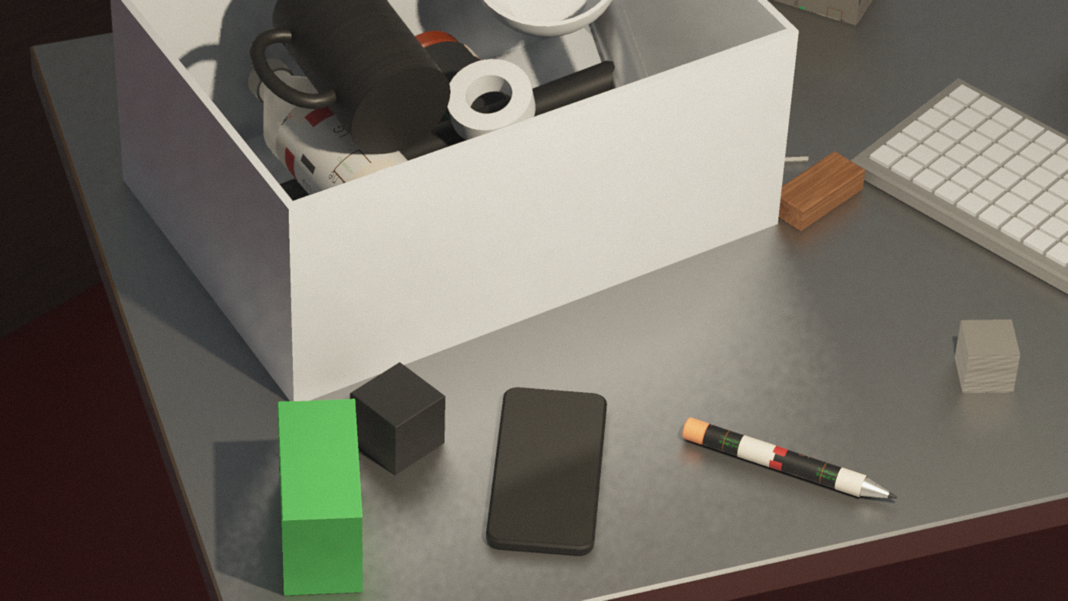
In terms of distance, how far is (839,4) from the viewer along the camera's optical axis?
2436mm

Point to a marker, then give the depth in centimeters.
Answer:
[783, 459], 208.1 centimeters

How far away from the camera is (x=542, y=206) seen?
2129 millimetres

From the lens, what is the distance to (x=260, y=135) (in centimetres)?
232.0

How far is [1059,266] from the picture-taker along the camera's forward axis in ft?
7.30

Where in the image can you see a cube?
(987, 356)

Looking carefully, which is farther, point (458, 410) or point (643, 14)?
point (643, 14)

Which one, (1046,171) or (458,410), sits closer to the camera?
(458,410)

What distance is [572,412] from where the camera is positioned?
211.3 cm

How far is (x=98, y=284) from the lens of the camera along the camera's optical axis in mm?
3499

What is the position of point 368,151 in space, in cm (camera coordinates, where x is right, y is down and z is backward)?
(-10.8, -9.8, -213.1)

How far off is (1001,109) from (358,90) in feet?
1.70

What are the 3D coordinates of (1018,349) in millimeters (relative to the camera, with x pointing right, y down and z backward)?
(318, 32, -2133)

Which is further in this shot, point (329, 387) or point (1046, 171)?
point (1046, 171)

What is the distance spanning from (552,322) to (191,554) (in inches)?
43.55

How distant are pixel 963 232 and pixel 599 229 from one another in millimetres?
271

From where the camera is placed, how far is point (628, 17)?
235.5 centimetres

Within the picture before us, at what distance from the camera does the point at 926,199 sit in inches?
89.53

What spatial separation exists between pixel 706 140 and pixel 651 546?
29.8cm
